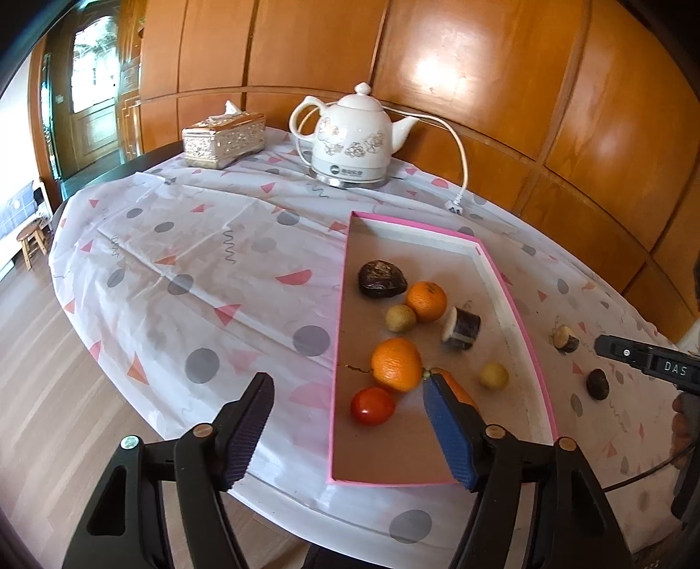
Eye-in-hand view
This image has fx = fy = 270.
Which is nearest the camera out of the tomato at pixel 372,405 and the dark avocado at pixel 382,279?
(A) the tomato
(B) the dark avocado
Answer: (A)
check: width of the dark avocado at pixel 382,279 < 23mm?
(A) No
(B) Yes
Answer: (A)
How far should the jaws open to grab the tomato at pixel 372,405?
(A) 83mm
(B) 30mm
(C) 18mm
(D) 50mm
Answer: (B)
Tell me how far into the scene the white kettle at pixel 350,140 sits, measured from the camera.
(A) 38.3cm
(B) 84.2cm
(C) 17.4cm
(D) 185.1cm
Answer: (A)
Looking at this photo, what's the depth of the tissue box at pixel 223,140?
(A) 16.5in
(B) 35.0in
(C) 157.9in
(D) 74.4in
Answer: (A)
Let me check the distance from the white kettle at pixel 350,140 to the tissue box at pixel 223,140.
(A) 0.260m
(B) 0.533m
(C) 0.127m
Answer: (A)
